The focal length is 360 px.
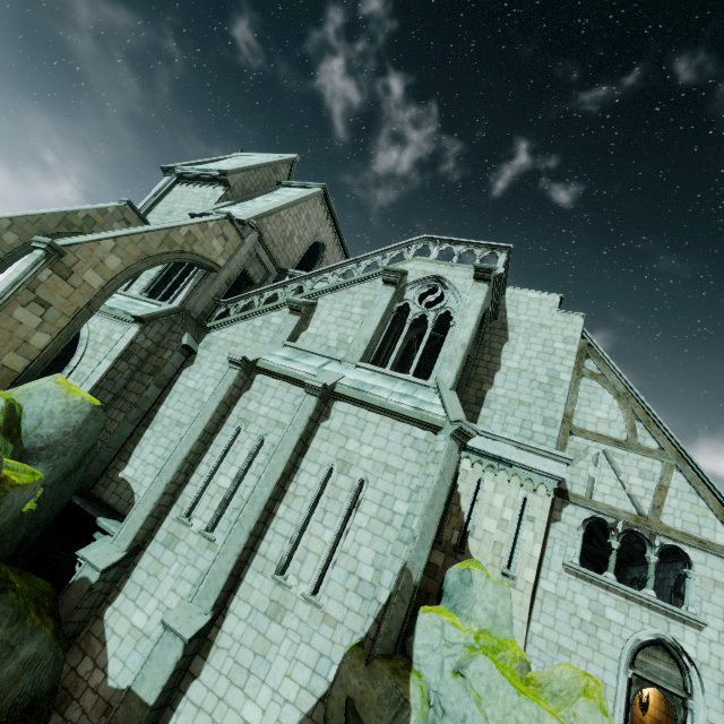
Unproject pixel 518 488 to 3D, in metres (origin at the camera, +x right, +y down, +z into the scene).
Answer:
(5.04, 4.06, 11.64)

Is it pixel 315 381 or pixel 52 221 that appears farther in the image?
pixel 52 221

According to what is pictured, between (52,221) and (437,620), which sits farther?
(52,221)

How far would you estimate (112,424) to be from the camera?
43.0ft

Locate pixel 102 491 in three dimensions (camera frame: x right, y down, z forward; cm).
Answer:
(-902, 450, 1258)

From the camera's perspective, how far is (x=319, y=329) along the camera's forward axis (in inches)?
553

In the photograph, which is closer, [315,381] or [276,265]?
[315,381]

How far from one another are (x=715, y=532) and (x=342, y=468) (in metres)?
11.2

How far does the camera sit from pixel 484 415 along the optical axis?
44.2ft

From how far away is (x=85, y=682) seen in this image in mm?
8445

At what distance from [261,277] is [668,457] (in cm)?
1849

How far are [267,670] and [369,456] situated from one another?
16.9 feet

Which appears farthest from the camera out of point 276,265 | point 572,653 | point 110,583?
point 276,265

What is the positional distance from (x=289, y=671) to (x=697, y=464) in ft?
43.3

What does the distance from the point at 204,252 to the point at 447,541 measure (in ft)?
47.4

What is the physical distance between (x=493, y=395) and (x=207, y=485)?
34.0 ft

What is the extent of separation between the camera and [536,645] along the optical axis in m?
10.4

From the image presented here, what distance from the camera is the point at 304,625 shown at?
27.2ft

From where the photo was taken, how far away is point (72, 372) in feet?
46.0

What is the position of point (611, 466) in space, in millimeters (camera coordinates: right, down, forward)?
(8398, 3523, 12188)

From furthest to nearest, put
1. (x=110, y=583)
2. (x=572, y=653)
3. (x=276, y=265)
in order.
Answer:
(x=276, y=265) > (x=572, y=653) > (x=110, y=583)

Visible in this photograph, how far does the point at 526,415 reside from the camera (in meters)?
13.1

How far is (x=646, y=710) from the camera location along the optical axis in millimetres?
12805
